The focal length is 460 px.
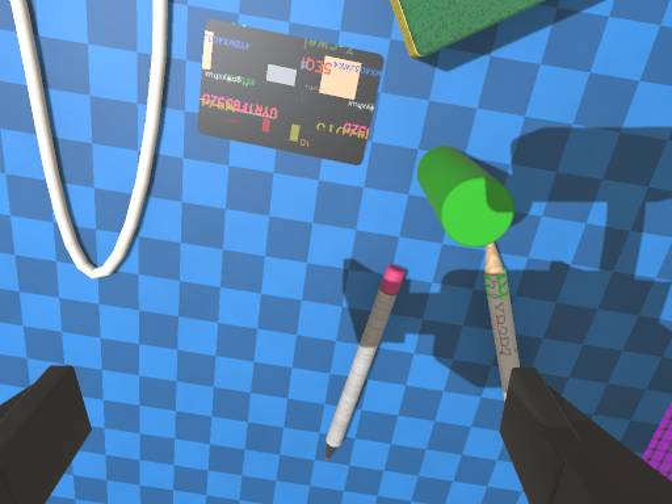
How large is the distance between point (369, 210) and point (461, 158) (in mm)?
63

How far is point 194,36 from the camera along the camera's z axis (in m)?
0.220

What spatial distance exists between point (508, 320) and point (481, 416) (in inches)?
3.06

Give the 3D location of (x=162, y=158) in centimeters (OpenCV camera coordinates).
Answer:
(-9.2, -4.9, 24.2)

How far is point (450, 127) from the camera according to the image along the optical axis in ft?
0.754

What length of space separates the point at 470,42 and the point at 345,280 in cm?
13.7

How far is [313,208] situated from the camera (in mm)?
248

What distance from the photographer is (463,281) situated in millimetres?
260

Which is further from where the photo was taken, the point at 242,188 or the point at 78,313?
the point at 78,313

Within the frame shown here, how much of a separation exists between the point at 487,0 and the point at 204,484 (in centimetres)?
33.8

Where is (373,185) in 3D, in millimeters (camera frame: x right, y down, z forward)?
(20, -35, 242)

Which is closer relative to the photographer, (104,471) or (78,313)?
(78,313)

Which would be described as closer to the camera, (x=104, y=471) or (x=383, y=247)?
(x=383, y=247)

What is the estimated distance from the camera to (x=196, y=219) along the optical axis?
0.254 m

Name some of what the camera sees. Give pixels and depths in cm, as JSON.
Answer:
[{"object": "card", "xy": [286, 92], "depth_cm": 22.6}, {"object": "marker", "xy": [500, 315], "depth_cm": 25.4}, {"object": "cylinder", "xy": [465, 197], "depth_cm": 16.5}, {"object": "pen", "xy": [364, 356], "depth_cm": 26.9}]

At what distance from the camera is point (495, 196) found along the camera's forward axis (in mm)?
164

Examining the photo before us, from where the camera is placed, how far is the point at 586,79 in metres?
0.219

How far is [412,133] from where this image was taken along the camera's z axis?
0.232m
